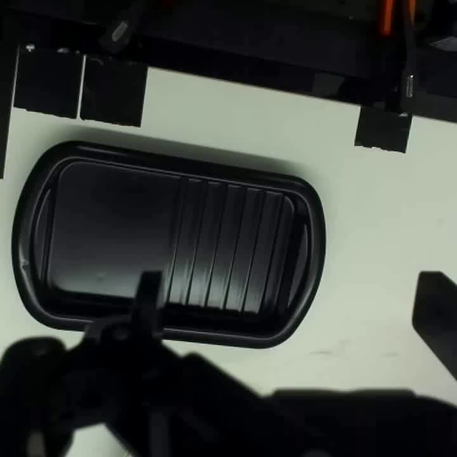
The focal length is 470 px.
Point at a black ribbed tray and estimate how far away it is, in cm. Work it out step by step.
Pixel: (126, 213)
Endpoints: (13, 227), (320, 271)
Span in the image = √((320 - 13)² + (271 - 227)²) = 310 px
Actual span ≈ 26.1 cm
Depth = focal length · actual span / span in the image = 470 · 26.1 / 310 = 39.6 cm
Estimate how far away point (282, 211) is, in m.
0.41
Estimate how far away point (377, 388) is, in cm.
46.9
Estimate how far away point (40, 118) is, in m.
0.37
